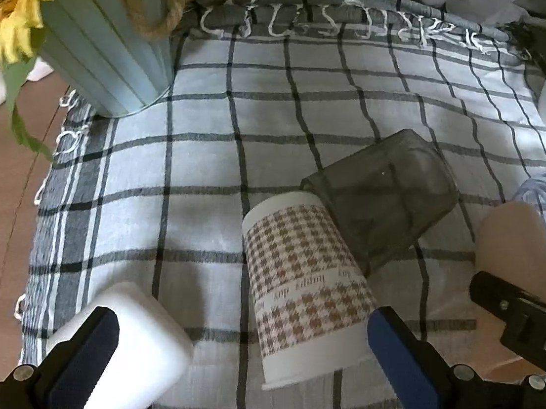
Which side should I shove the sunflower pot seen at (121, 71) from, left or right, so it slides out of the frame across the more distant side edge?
left

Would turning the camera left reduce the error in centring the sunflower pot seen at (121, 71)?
yes

